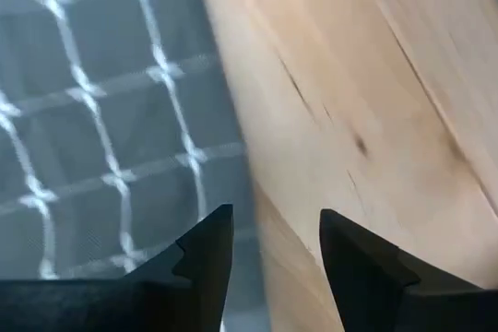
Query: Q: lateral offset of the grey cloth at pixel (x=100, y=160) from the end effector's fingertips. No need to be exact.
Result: left: 6 centimetres
